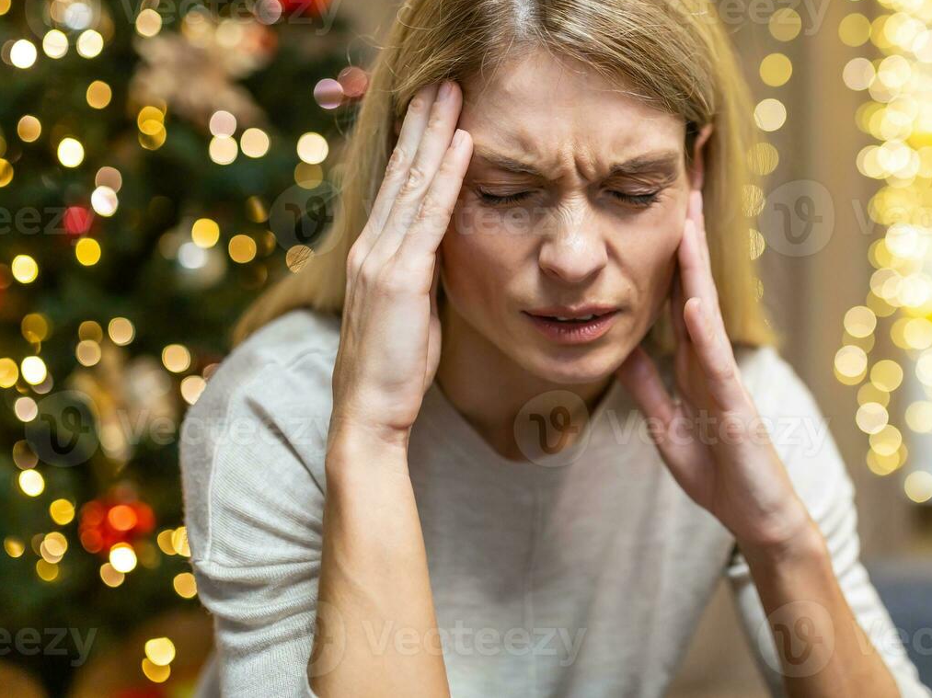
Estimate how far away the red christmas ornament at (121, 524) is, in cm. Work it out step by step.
Opposite edges: (80, 541), (151, 508)
Real size ≈ 14.3 cm
Size in the image = √((151 - 80)² + (541 - 508)²) = 78 px
Focal length ≈ 1160 px
Distance from the camera = focal length × real size / size in the image = 1160 × 14.3 / 78 = 212.7 cm
